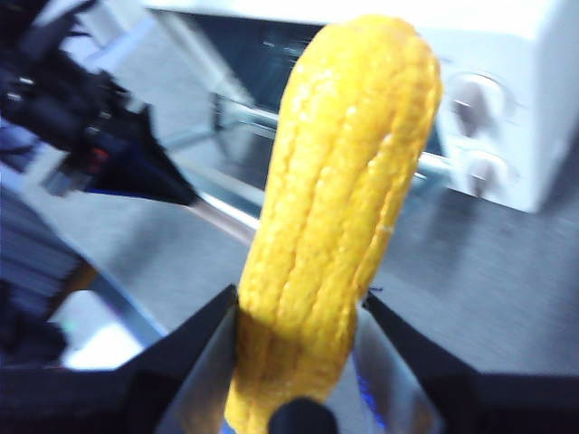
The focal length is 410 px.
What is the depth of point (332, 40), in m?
0.095
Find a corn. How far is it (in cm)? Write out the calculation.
Location: (339, 199)
Edge pixels: (263, 207), (385, 249)
Span in pixels = √((385 − 263)² + (249 − 207)²) = 129 px
Actual span ≈ 3.3 cm
Distance from the camera = focal length × actual span / span in pixels = 410 × 3.3 / 129 = 10.5 cm
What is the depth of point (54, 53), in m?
0.289
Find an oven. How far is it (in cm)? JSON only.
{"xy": [544, 89], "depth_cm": 23.0}
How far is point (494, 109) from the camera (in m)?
0.249
